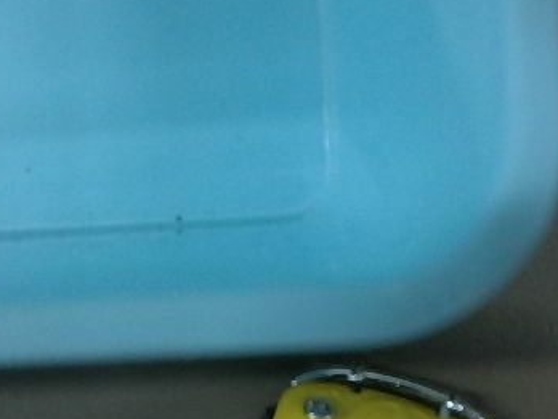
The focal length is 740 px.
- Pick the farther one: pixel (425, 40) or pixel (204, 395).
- Pixel (204, 395).
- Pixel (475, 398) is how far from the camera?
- 15 cm.
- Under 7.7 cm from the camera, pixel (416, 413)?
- No.
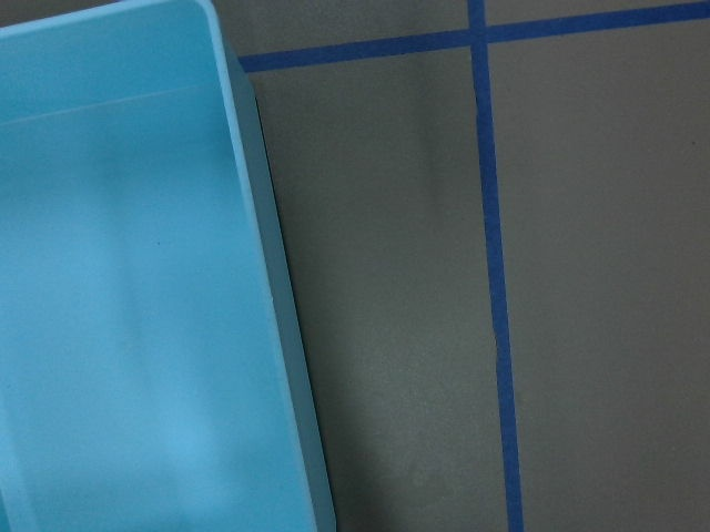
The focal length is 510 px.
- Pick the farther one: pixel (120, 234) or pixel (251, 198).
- Pixel (120, 234).
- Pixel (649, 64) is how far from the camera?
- 31 cm.
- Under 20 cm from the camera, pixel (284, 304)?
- No.
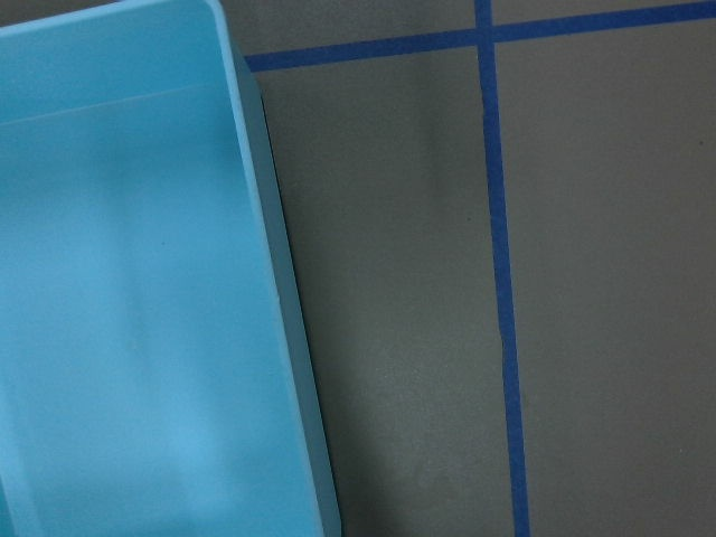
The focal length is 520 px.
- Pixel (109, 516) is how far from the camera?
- 35 cm.
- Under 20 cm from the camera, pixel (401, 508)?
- No.
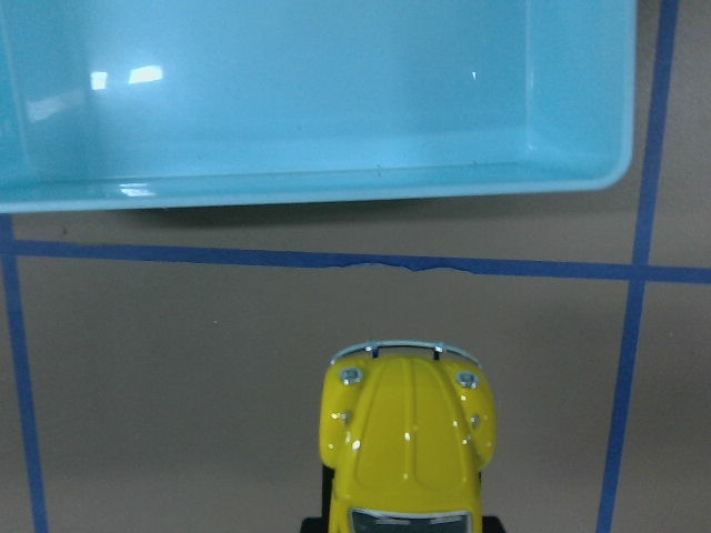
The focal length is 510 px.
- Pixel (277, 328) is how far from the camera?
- 33 cm.
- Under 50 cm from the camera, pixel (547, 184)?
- Yes.
